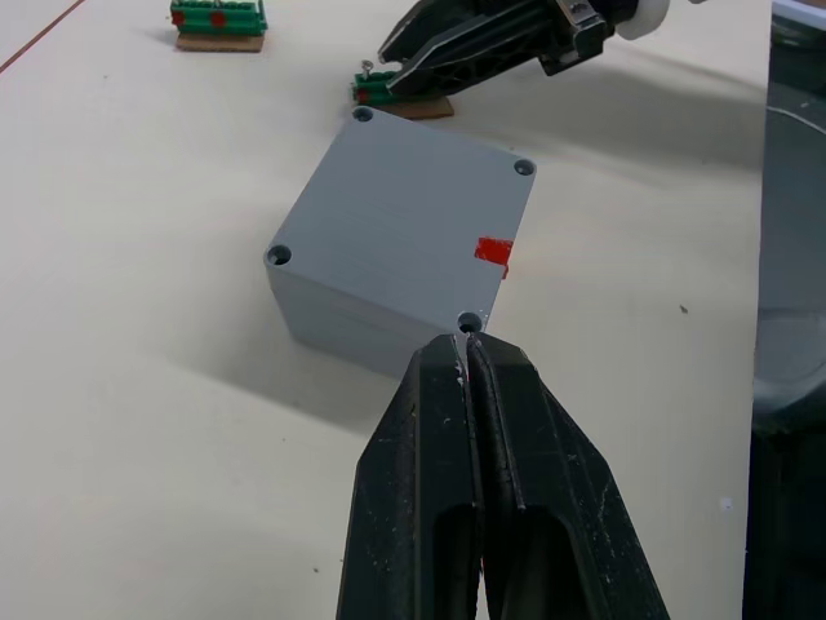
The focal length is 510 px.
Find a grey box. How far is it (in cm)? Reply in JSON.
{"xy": [377, 271], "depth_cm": 15.2}
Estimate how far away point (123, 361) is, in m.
0.19
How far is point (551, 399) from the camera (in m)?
0.07
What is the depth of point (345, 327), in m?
0.17
